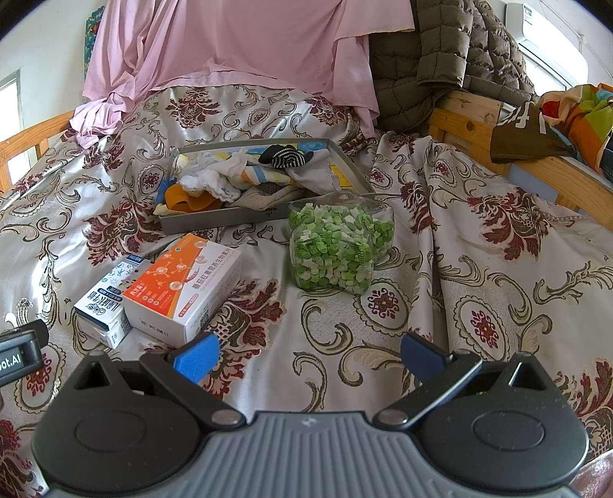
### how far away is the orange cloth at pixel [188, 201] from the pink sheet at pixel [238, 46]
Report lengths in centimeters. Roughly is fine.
82 cm

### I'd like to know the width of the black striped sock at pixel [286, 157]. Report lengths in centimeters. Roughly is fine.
4 cm

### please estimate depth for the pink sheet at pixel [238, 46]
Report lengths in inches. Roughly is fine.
31 in

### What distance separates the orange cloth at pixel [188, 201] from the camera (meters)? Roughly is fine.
0.40 m

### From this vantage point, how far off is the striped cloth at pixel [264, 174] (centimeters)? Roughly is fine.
40 cm

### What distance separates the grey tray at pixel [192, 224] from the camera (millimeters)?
404 mm

